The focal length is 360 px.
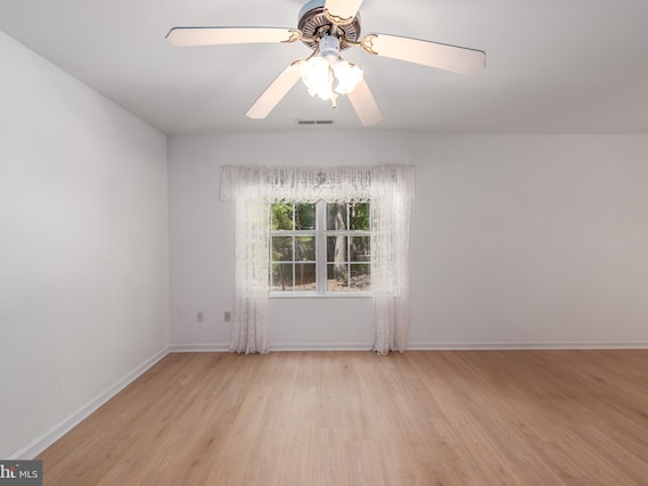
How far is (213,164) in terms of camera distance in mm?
3998

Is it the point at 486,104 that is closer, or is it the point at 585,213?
the point at 486,104

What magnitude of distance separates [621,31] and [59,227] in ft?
11.6

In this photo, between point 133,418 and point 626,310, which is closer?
point 133,418

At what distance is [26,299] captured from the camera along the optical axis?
2.12 meters

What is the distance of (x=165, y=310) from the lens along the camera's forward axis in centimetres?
395

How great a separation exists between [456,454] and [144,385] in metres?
2.58

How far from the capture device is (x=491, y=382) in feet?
10.3

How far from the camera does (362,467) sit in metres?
2.03

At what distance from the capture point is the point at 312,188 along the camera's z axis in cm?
393

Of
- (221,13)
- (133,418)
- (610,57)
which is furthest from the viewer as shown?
(133,418)

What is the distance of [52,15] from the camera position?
180 centimetres

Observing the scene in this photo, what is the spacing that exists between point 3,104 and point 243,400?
247cm

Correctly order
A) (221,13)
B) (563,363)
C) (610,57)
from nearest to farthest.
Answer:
(221,13)
(610,57)
(563,363)

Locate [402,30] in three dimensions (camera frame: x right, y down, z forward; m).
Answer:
(0.42, -1.13, 1.88)

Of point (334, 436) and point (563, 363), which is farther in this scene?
point (563, 363)

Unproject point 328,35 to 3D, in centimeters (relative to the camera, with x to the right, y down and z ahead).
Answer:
(2, -91, 157)

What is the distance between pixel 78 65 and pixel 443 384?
3668 millimetres

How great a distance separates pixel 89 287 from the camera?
8.80 ft

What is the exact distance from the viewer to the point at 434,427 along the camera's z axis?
96.0 inches

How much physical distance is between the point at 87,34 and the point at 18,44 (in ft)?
1.51

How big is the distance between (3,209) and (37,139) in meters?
0.51

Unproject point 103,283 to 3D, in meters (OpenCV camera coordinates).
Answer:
(-1.75, 0.33, 2.85)
